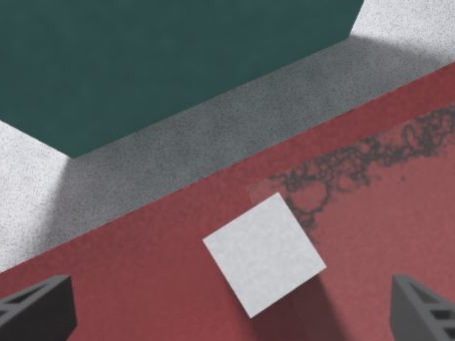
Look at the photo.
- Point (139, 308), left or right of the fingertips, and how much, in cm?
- 7 cm to the left
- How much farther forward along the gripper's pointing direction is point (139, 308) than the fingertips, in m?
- Around 0.12 m
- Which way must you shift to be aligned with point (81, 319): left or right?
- Left
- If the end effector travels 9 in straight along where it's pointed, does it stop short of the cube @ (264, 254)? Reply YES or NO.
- NO
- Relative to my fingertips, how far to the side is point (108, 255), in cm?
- 9 cm to the left
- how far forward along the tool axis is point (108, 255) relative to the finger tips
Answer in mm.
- Around 132 mm
